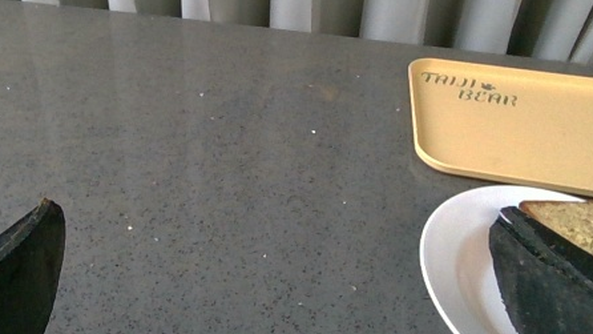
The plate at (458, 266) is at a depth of 37 cm.
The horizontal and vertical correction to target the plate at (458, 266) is 16 cm right and 22 cm down.
